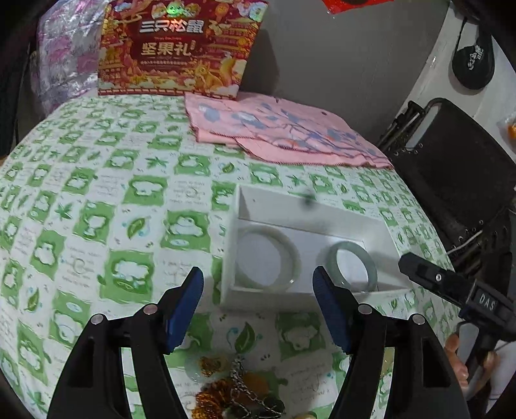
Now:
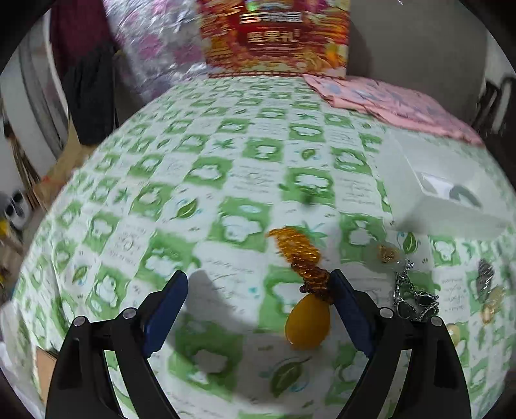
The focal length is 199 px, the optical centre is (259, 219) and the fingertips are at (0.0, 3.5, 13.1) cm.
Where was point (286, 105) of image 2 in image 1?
[142, 144]
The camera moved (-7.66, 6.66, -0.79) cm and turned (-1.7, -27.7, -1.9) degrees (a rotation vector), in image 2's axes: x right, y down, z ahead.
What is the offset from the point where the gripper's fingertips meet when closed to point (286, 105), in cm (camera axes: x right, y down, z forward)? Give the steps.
Same point in image 1: (142, 144)
Lens distortion: too large to triangulate
Depth ~ 27.5 cm
Right of the camera ~ 4.2 cm
Down from the camera ~ -18.0 cm
Offset = (right, down, depth) - fingertips = (4.2, -18.0, 27.5) - (0.0, 3.5, 13.1) = (4.2, -21.5, 14.4) cm
Is that point where the fingertips would close? no
